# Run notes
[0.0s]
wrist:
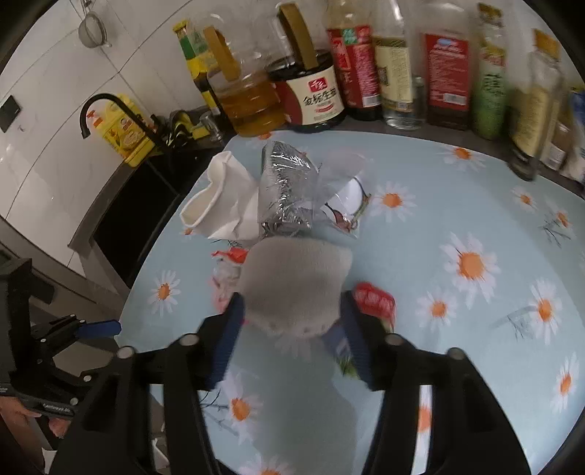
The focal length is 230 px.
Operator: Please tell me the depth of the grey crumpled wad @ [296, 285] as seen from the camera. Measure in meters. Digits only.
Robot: 0.140
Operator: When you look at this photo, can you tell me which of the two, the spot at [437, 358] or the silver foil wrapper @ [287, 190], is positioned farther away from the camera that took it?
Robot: silver foil wrapper @ [287, 190]
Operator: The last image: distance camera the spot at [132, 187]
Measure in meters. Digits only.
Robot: 0.565
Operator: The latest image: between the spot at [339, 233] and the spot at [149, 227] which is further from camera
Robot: spot at [149, 227]
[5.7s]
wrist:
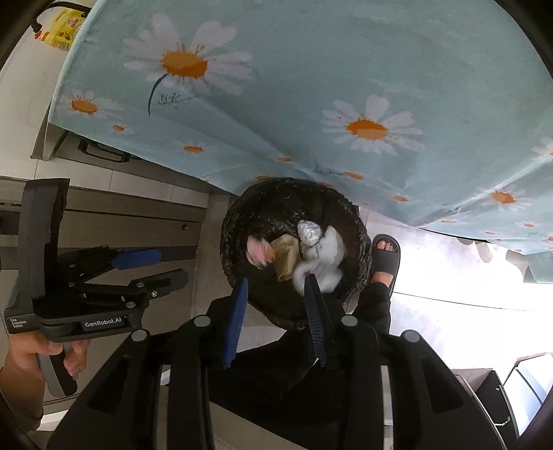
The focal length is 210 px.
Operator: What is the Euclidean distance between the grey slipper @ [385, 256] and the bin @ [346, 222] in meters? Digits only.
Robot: 0.471
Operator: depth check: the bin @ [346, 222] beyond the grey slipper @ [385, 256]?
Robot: no
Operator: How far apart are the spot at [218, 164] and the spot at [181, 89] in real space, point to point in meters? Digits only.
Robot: 0.188
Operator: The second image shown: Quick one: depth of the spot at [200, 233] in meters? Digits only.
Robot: 1.088
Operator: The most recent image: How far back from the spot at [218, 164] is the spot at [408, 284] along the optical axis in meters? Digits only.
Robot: 0.435
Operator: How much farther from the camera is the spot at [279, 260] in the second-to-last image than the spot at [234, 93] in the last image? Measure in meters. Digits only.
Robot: 0.051
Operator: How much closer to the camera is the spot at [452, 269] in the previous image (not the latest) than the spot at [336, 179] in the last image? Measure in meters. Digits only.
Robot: 0.086
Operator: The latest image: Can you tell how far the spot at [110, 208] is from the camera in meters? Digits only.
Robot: 0.595
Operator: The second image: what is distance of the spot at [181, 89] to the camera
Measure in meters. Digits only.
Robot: 0.088
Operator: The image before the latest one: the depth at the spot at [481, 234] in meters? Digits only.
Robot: 0.157
